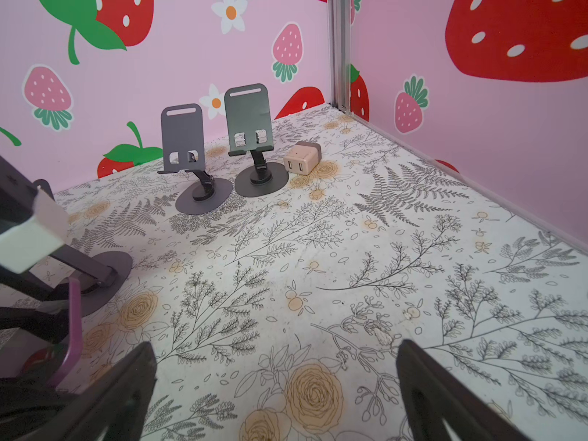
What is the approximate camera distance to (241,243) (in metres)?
0.283

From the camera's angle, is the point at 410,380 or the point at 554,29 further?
the point at 554,29

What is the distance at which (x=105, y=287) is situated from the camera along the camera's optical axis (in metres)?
0.260

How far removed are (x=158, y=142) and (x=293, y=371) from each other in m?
0.500

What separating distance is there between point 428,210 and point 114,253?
37.5 cm

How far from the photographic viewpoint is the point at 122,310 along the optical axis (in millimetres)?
239

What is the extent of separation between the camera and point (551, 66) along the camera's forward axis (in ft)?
0.802

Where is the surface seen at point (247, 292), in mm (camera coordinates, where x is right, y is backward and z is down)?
(-46, -236, 64)

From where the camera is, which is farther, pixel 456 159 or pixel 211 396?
pixel 456 159

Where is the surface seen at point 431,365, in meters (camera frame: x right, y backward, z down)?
(0.042, -0.082, 0.042)

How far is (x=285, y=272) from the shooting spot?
0.247 m

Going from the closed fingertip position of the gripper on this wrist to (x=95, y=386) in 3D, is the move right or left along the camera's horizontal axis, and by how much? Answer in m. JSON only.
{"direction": "left", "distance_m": 0.048}

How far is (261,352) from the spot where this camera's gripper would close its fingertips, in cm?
11.4

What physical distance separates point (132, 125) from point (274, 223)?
388 mm

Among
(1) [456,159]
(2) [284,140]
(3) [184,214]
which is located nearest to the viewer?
(3) [184,214]

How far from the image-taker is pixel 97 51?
0.390m

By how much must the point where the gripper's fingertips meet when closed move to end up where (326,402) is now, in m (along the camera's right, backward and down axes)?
(0.029, -0.075, 0.065)

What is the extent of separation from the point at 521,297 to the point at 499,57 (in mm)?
236

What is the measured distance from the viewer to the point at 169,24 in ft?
1.337

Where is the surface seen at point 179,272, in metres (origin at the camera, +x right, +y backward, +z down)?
(-0.126, -0.263, 0.053)

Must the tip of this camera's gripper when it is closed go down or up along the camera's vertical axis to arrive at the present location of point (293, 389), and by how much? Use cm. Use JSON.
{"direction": "down", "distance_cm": 6.3}

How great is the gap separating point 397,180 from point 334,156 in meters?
0.103

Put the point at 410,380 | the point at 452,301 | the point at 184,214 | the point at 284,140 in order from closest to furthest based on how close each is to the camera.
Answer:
the point at 410,380
the point at 452,301
the point at 184,214
the point at 284,140

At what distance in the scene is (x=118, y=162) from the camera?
492 millimetres

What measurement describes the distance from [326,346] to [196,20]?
0.519m

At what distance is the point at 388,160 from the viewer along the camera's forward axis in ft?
1.172

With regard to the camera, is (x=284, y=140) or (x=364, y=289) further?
(x=284, y=140)
